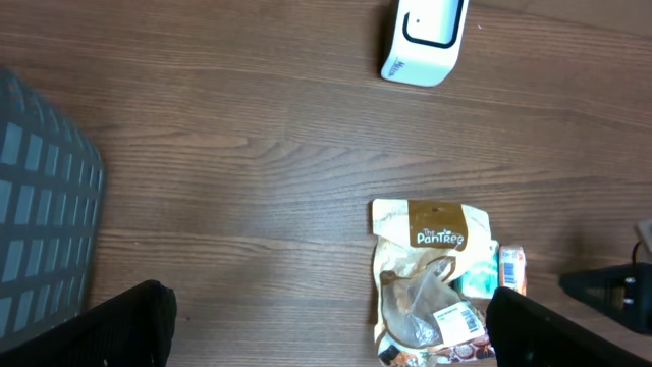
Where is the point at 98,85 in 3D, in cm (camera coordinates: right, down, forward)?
(-27.8, -12.1, 39.8)

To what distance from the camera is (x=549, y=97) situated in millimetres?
516

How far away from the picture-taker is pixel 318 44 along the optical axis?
0.458 m

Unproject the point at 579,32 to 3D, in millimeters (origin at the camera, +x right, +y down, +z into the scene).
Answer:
(420, -255, 545)

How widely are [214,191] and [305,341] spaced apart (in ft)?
0.695

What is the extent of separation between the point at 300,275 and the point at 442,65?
0.322 metres

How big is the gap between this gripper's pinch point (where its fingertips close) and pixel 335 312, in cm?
33.6

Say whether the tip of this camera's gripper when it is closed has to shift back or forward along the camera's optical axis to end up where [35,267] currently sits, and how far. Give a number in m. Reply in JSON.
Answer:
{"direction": "forward", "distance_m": 0.146}

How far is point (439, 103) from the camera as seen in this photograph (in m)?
0.478

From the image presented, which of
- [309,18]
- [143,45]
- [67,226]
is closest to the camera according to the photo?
[67,226]

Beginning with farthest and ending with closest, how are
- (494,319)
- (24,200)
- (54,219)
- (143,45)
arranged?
(143,45) > (54,219) > (24,200) > (494,319)

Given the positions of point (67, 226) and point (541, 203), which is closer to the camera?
point (67, 226)

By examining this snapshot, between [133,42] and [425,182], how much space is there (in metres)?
0.420

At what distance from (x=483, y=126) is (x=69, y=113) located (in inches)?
21.40

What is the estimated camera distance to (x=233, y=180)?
1.344 ft

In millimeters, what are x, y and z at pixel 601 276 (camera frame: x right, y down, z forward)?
(304, 102, 363)

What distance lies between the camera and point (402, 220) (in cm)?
40.8

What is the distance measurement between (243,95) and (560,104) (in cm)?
48.5

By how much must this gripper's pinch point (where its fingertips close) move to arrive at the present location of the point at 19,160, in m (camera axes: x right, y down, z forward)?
(-0.196, -0.049, 0.115)

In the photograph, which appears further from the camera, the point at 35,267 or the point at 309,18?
the point at 309,18

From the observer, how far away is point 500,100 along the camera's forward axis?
0.498 metres

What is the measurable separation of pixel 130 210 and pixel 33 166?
164mm

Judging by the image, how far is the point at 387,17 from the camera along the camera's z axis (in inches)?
19.02

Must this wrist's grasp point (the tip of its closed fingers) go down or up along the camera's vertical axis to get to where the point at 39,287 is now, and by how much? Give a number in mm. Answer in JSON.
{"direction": "down", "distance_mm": 45}

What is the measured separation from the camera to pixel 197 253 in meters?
0.390

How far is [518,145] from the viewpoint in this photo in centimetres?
49.2

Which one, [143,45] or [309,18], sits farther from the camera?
[309,18]
